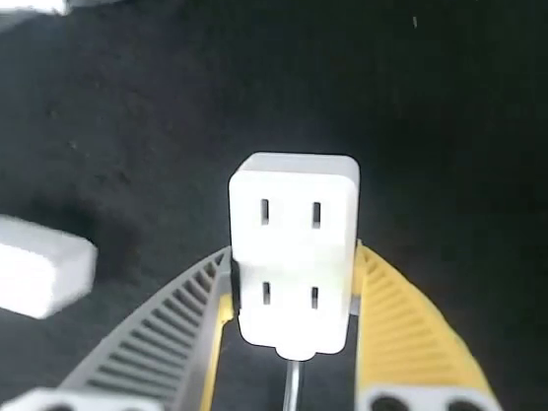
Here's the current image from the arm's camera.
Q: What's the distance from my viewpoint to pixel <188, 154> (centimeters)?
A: It's roughly 15.6 centimeters from the lens.
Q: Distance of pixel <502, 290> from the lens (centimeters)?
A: The depth is 15.2 centimeters.
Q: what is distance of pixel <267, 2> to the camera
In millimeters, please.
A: Maybe 140 millimeters.
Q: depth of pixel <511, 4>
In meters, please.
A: Pixel <511, 4> sits about 0.130 meters away.
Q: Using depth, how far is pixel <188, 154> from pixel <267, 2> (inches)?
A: That's roughly 2.2 inches.
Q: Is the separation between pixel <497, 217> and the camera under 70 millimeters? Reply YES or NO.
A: NO
